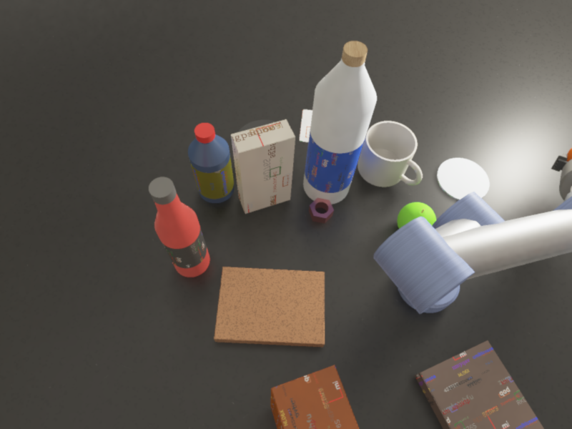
Can you measure the surface at (545,375) to the bottle at (339,126)?
1: 495 millimeters
2: 208 millimeters
3: 321 millimeters
4: 765 millimeters
-> 1
Give me the range from the camera to the bottle at (339,126).
1: 883 millimeters
2: 584 millimeters
-> 2
Depth reading at the box at (264,164)?
1: 647 millimeters
2: 336 millimeters
3: 1247 millimeters
-> 1
Who's farther from the camera here, the surface at (473,372) or the surface at (465,21)?
1: the surface at (473,372)
2: the surface at (465,21)
-> 2
